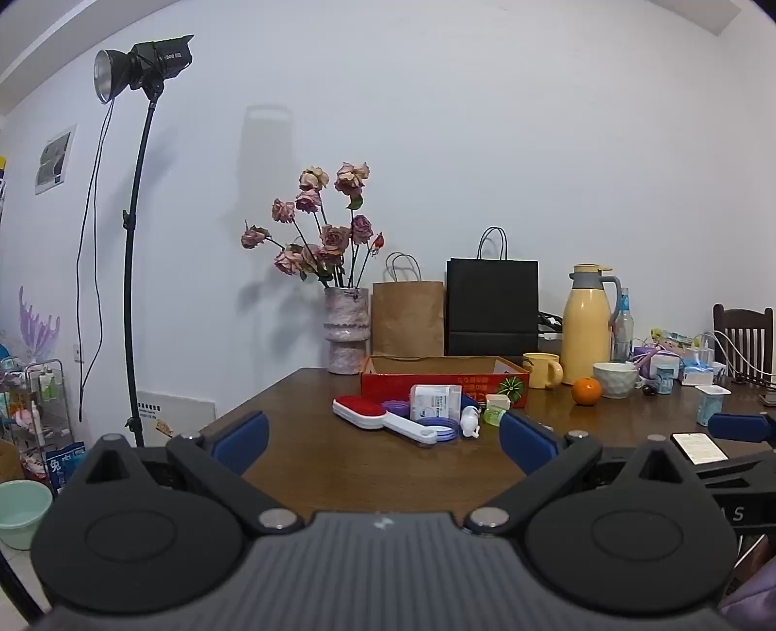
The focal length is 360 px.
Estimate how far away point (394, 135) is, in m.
1.056
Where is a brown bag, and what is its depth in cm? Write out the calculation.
Location: (408, 309)
Endpoints: (372, 304), (444, 305)
Size in the image = √((444 - 372)² + (305 - 304)²) = 72 px
True size ≈ 20.8 cm
Distance = focal length × true size / size in the image = 360 × 20.8 / 72 = 104.0 cm
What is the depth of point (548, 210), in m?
1.027
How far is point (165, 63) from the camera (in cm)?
72.0
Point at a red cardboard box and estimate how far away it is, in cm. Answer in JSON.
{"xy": [386, 377], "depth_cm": 66.2}
